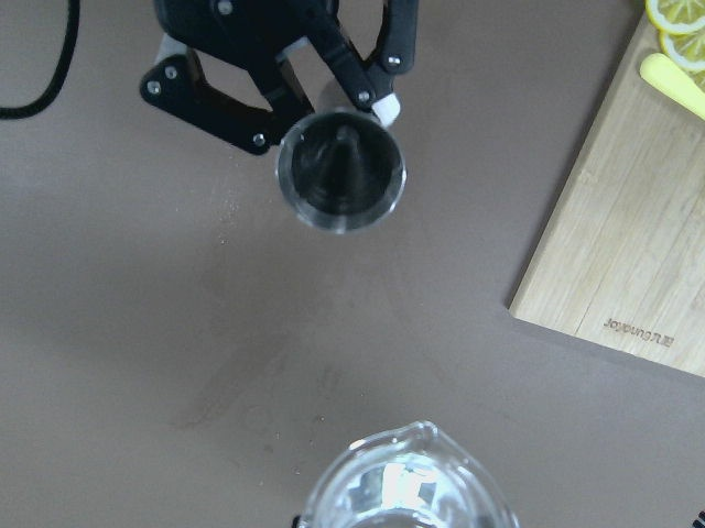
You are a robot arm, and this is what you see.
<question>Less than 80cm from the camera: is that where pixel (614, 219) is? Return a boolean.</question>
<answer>true</answer>
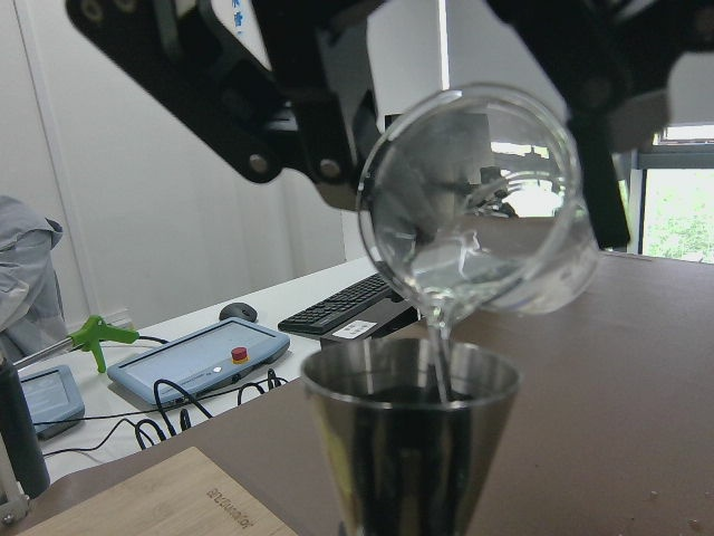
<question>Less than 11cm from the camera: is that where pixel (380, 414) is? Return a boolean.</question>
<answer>true</answer>
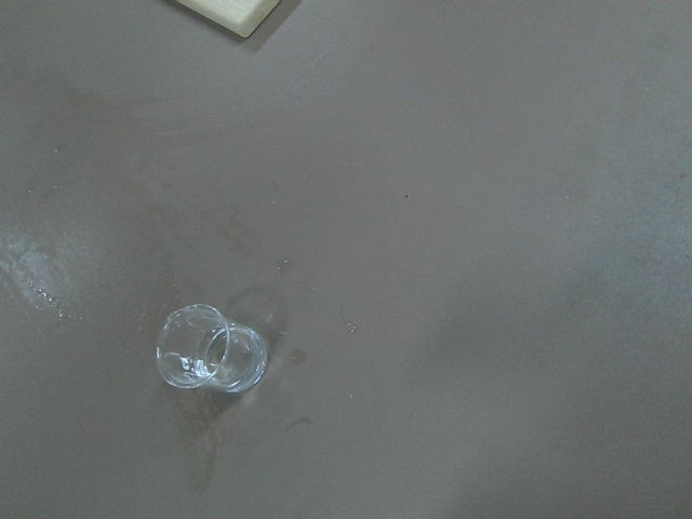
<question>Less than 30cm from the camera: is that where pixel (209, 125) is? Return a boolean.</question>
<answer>false</answer>
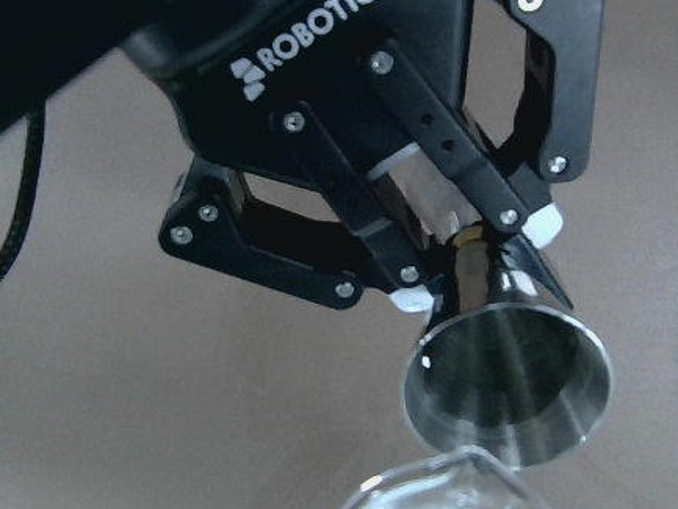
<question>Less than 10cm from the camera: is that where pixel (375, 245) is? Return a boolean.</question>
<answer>false</answer>
